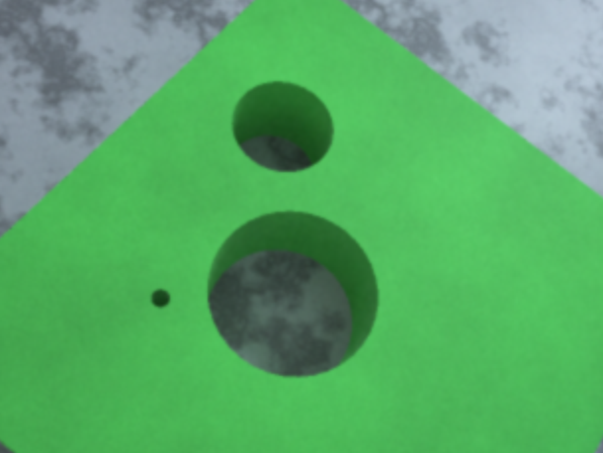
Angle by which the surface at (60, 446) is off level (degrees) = 0
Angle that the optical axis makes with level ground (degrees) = 66
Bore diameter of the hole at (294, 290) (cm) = 5
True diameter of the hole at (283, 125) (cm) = 4
